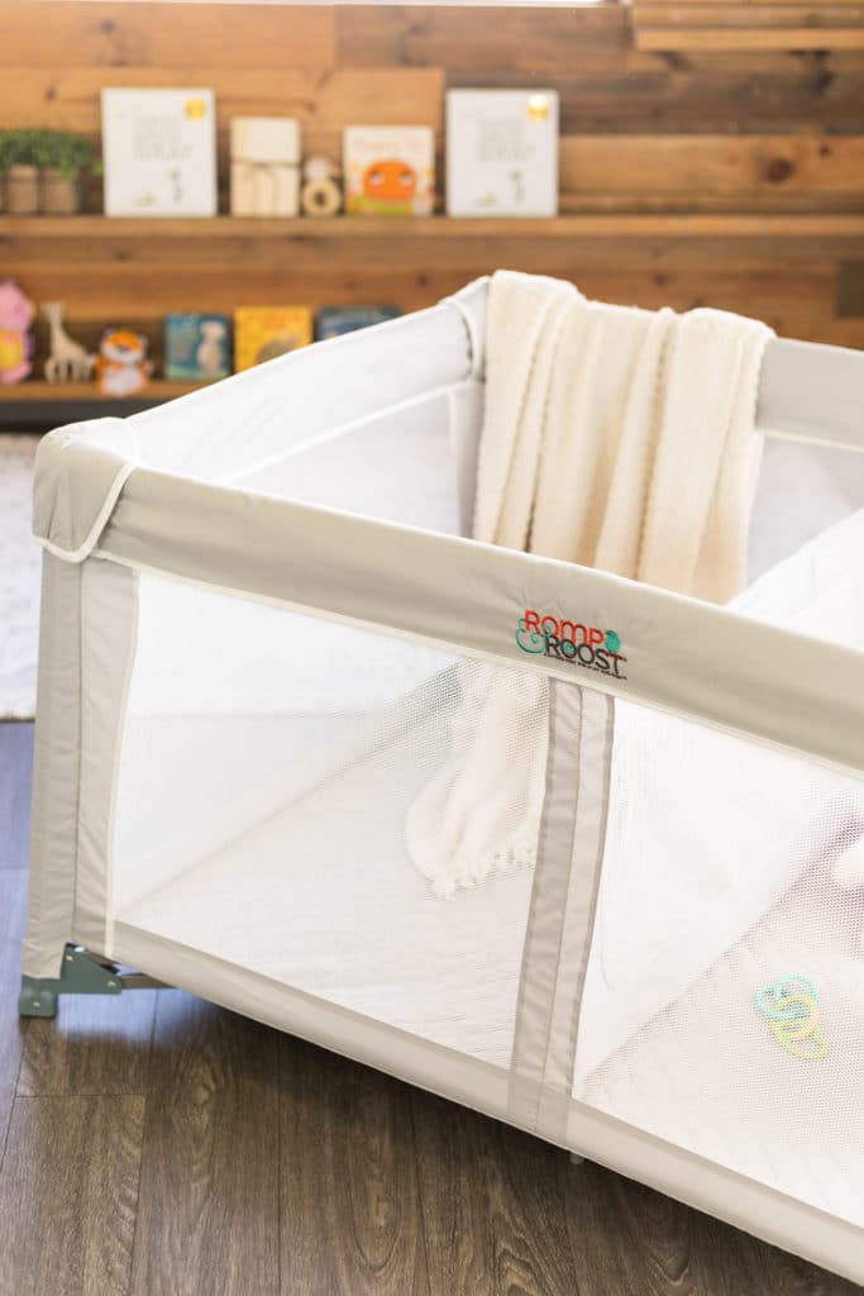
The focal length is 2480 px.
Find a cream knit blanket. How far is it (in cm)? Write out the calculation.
Position in the image: (588, 499)
Endpoints: (448, 894), (660, 313)
Apparent size = √((660 - 448)² + (894 - 313)²) = 618 px
True size ≈ 87.8 cm
Distance from the camera = focal length · true size / apparent size = 2480 · 87.8 / 618 = 352.3 cm
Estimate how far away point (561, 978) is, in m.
2.93
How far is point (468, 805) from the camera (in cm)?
303.0
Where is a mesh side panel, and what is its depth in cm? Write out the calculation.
Position in the image: (311, 818)
Endpoints: (144, 600), (509, 1059)
Apparent size = √((509 - 144)² + (1059 - 600)²) = 586 px
True size ≈ 73.2 cm
Distance from the camera = focal length · true size / apparent size = 2480 · 73.2 / 586 = 309.8 cm
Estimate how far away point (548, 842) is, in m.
2.90
